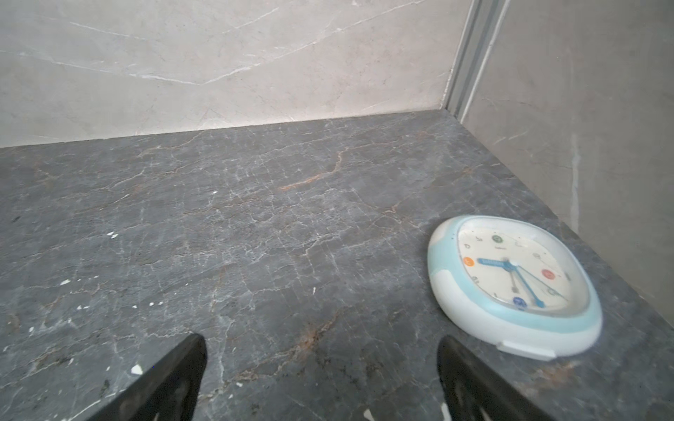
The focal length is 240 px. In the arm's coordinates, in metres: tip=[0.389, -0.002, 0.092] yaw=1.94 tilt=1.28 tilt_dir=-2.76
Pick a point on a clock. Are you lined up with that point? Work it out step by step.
Clock: pixel (515, 285)
Spot straight below the gripper: (324, 394)
Offset right in the picture ≈ 0.134 m
Offset up in the picture ≈ 0.050 m
Picture right, in the arm's axes = (cos(yaw), sin(yaw)) = (cos(1.94), sin(1.94)) = (-0.361, 0.933)
Picture up, in the arm's axes = (-sin(yaw), cos(yaw)) = (-0.933, -0.361)
Move = offset right × picture right + offset up × picture up = 0.134 × (-0.361, 0.933) + 0.050 × (-0.933, -0.361) = (-0.095, 0.107) m
Target = tip + move = (0.389, -0.002) + (-0.095, 0.107) = (0.294, 0.105) m
Distance to move = √((-0.095)² + 0.107²) = 0.143 m
Lined up (within 0.02 m)? 0.143 ≥ 0.02, so no
